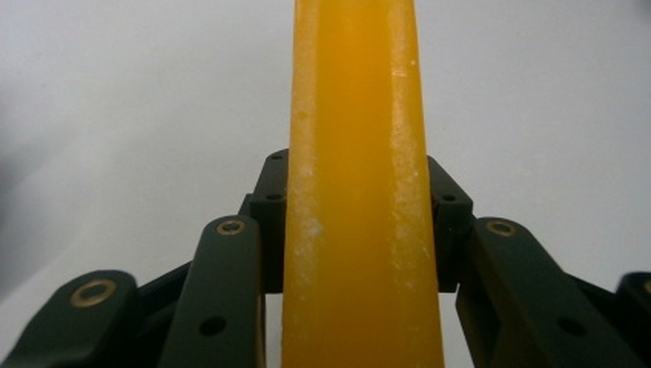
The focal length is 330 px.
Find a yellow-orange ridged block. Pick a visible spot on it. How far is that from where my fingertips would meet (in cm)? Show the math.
Where the fingertips would meet: pixel (340, 169), depth ~ 10.8 cm
Yellow-orange ridged block: pixel (360, 310), depth ~ 6.8 cm
Forward = object depth - fingertip depth = 6.8 - 10.8 = -4.0 cm
Right of the fingertips ~ 0.2 cm
Down from the fingertips ~ 3.1 cm
Straight-line distance = sqrt(forward**2 + right**2 + down**2) = sqrt((-4.0)**2 + 0.2**2 + 3.1**2) = 5.1 cm
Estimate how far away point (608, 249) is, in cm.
20.1
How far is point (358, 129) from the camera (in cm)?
7.9
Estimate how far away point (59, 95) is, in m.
0.193
